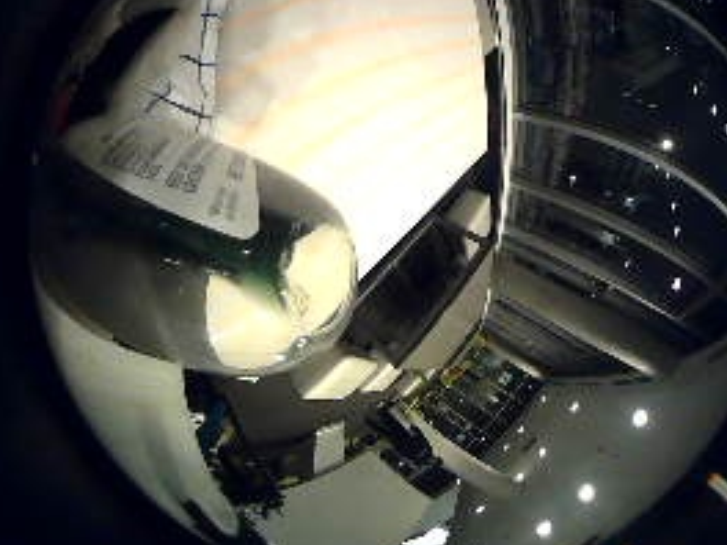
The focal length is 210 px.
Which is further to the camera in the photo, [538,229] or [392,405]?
[392,405]

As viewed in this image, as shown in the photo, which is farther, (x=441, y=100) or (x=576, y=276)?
(x=576, y=276)

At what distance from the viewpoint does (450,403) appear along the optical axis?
4.738 meters

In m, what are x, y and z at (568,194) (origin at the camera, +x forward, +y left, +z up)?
(1.454, -2.225, 0.722)

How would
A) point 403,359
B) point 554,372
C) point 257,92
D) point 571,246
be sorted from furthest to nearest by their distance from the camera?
point 554,372 > point 571,246 > point 403,359 > point 257,92

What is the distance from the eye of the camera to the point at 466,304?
134.3cm

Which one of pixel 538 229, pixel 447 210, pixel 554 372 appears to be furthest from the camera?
pixel 554 372

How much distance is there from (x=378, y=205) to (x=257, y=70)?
30.7 cm

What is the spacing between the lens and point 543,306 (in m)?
2.627

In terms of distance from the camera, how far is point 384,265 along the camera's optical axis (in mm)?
1577

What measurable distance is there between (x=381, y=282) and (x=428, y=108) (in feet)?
4.471

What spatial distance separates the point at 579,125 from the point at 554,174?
49.19 inches

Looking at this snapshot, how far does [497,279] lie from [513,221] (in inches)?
42.67

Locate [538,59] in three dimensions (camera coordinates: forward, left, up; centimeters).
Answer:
(88.5, -181.6, 220.0)

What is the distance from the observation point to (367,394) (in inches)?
123.13

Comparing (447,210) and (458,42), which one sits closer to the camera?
(458,42)

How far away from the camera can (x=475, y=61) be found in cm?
29.3

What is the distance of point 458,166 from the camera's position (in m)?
0.484

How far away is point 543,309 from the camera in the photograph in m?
2.612

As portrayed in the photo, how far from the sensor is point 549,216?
8.200 ft

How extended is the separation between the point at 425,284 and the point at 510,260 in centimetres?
231.3

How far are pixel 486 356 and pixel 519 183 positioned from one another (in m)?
4.391

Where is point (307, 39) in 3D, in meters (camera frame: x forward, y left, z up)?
(0.159, 0.096, 0.285)
